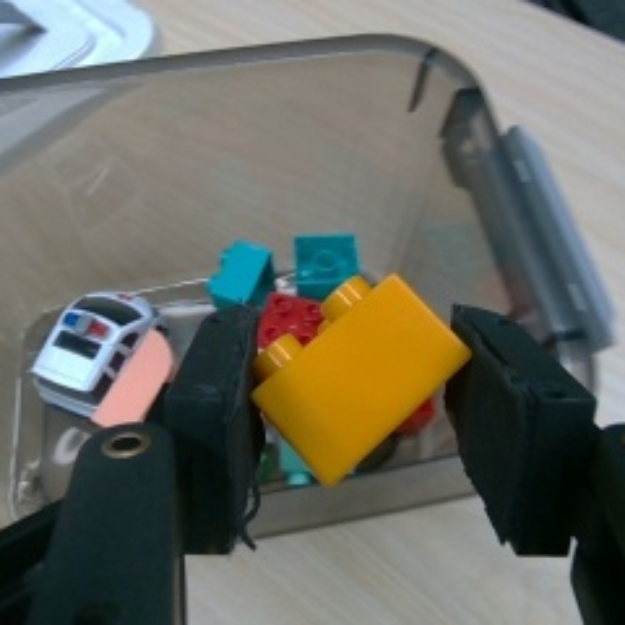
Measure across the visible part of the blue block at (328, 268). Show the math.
Actual size ≈ 3.2 cm
Endpoints: (295, 268), (358, 268)
Size in the image = 358 - 295 = 63 px
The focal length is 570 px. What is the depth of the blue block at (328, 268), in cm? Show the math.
Distance = focal length · actual size / size in the image = 570 · 3.2 / 63 = 29.0 cm
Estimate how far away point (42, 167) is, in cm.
23.6
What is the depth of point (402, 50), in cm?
20.3
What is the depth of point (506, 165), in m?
0.184
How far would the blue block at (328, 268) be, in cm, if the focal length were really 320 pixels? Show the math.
Distance = focal length · actual size / size in the image = 320 · 3.2 / 63 = 16.3 cm
